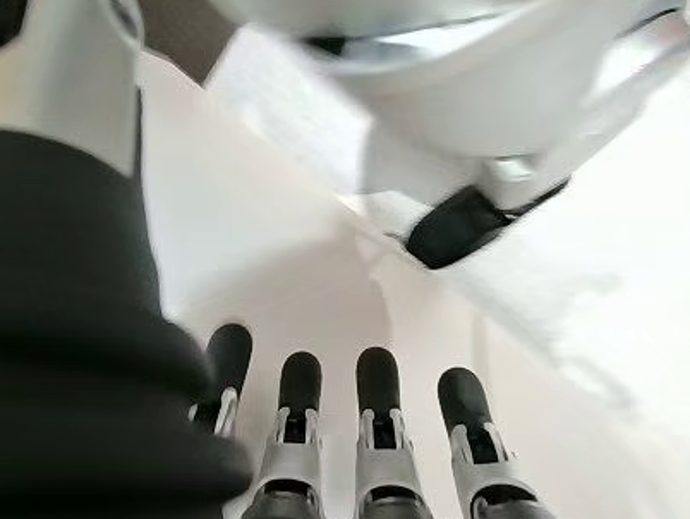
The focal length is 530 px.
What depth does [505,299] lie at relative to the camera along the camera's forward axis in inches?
23.46

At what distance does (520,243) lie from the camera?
1.940 feet

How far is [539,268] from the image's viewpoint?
0.585 metres

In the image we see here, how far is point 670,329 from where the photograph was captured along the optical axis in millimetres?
566

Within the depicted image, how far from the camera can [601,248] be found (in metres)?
0.576

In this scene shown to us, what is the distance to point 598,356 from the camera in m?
0.580

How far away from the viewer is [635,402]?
573 mm

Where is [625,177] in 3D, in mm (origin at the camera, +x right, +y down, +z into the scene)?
(282, -82, 567)

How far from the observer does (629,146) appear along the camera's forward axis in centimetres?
56.6

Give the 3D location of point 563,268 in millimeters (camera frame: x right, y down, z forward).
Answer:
(229, 10, 582)

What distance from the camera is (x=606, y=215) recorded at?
1.881ft
